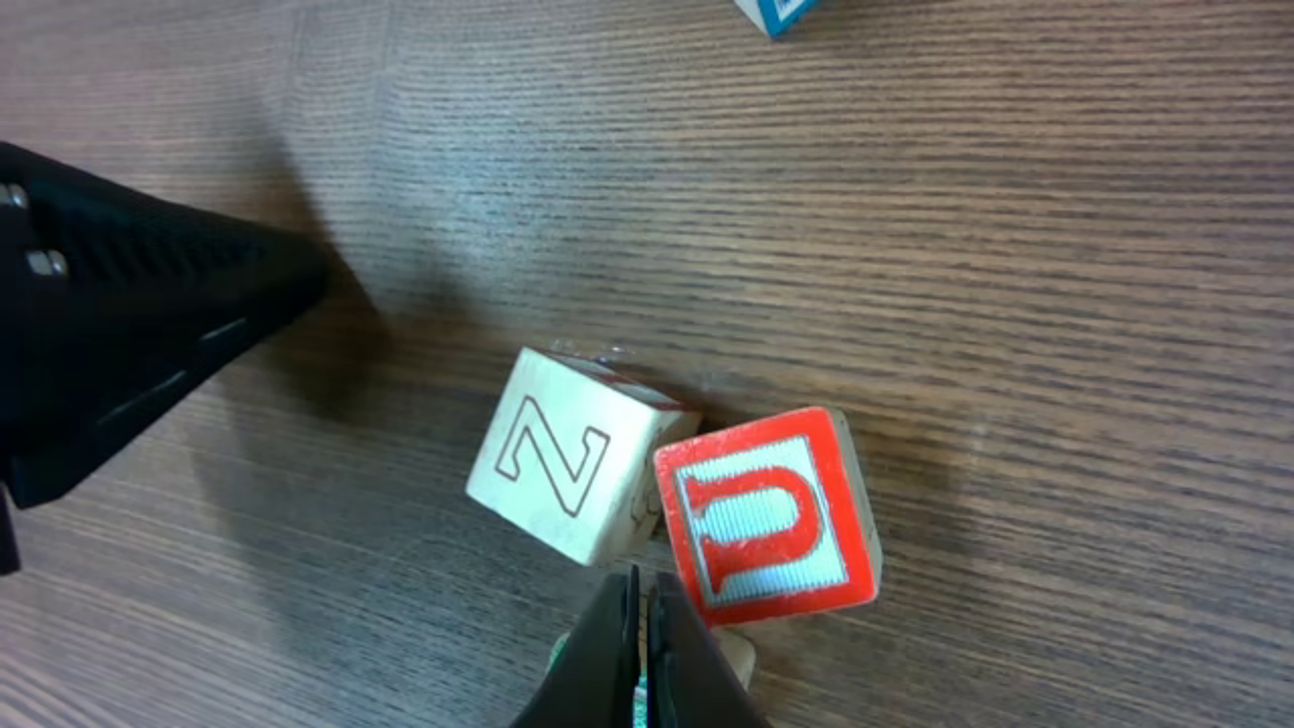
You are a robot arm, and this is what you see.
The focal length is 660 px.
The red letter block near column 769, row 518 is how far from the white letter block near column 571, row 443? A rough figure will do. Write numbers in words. Thirty-six millimetres
